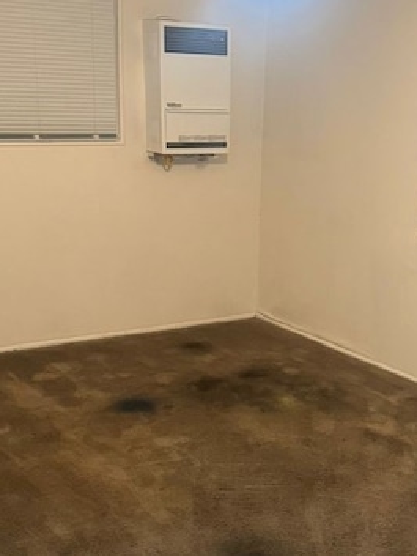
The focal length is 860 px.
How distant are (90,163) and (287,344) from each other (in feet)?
5.29

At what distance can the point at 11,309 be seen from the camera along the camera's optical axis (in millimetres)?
5205

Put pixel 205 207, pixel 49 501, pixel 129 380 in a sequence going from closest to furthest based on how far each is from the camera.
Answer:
pixel 49 501 < pixel 129 380 < pixel 205 207

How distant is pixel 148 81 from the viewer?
17.7 feet

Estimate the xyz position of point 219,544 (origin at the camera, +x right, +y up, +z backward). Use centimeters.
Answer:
(4, -98, -312)

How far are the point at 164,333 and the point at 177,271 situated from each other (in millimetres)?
406

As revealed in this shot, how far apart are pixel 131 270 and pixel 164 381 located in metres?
1.00

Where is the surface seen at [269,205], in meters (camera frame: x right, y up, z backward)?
(0.42, 0.48, -5.90)

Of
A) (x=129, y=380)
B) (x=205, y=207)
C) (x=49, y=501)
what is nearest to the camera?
(x=49, y=501)

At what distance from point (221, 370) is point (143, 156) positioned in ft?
4.64

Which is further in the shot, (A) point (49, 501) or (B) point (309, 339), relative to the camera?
(B) point (309, 339)

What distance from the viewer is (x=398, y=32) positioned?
191 inches

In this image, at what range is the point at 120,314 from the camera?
559 cm

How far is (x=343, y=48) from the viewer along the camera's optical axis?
5216mm

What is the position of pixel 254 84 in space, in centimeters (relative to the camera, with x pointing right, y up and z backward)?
(31, 124, -582)

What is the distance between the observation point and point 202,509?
3382 mm

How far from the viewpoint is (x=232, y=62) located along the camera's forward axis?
5661mm

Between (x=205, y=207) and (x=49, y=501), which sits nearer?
(x=49, y=501)

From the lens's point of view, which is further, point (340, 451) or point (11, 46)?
point (11, 46)

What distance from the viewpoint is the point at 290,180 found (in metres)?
5.71

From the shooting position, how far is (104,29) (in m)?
5.24

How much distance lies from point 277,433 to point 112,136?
2182 millimetres

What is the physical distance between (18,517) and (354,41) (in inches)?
130
